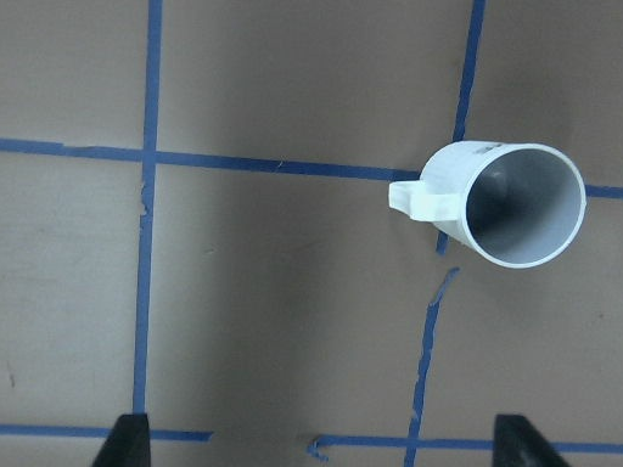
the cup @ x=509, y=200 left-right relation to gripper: right
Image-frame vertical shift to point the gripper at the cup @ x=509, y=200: up
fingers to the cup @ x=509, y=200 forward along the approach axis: 300 millimetres
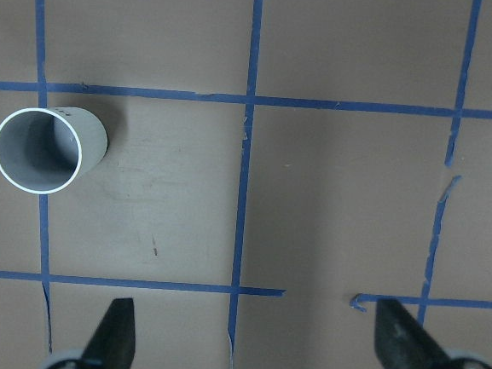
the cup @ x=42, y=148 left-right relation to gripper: left
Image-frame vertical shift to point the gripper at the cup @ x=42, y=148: up
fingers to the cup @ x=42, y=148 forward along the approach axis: 300 millimetres
